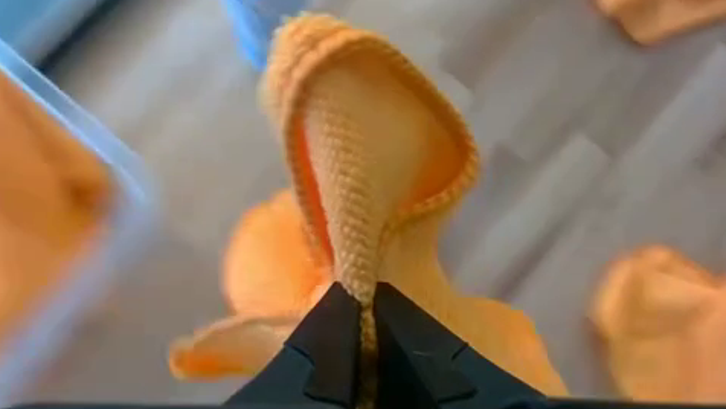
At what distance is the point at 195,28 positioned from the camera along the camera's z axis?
0.417 m

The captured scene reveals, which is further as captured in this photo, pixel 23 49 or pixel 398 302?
pixel 23 49

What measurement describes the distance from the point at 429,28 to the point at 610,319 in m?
0.272

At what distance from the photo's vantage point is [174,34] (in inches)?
16.34

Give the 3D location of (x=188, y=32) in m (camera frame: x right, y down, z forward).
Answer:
(-0.150, -0.147, 0.416)

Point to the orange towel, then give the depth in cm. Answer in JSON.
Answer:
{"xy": [354, 270], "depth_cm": 10.0}

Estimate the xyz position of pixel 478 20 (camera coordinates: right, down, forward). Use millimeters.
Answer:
(97, -156, 436)

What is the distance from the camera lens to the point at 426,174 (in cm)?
13.0

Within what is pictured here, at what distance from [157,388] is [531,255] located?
1.013ft

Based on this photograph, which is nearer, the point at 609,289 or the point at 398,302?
the point at 398,302

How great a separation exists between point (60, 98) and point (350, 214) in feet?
1.301

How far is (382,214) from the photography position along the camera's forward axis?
0.368ft

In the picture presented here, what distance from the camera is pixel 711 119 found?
433 mm

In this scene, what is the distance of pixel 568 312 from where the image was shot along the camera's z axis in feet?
1.294

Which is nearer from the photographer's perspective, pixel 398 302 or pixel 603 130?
pixel 398 302

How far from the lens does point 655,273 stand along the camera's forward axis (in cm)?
39.2

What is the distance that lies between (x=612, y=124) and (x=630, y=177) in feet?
0.152

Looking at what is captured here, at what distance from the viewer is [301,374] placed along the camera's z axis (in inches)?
2.55
